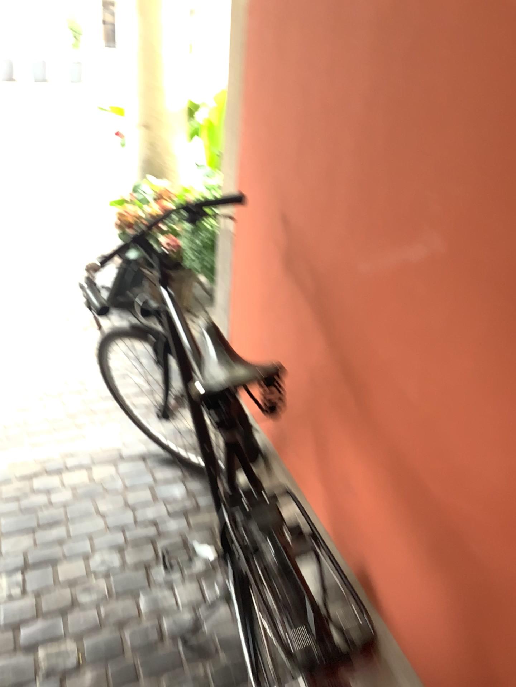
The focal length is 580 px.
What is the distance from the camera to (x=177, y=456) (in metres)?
2.29

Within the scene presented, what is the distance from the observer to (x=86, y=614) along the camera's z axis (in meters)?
1.66

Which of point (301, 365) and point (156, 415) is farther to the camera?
point (156, 415)

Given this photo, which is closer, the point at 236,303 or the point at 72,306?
the point at 236,303

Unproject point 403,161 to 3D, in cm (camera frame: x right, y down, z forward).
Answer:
(27, -32, 106)

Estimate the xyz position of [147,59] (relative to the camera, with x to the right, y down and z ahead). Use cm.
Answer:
(-65, -166, 345)

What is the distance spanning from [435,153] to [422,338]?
328 mm

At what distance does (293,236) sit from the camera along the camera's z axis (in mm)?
1581

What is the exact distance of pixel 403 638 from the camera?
48.5 inches

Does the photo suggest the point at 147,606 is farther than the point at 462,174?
Yes

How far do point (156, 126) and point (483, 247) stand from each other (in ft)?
10.1

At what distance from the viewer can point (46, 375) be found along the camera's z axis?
2.85m

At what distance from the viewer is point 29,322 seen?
342cm

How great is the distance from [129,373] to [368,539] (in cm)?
155

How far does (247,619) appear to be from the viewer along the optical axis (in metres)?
1.57

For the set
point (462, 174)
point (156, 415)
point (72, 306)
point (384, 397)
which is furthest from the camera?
point (72, 306)

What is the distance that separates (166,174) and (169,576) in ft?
8.53

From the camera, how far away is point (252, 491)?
1105mm

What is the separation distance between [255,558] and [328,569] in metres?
0.13

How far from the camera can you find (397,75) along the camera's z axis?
40.9 inches

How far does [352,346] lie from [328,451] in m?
0.34

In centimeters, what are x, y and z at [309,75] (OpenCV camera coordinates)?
(13, -63, 139)

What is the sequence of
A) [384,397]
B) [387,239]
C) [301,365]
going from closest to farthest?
[387,239]
[384,397]
[301,365]
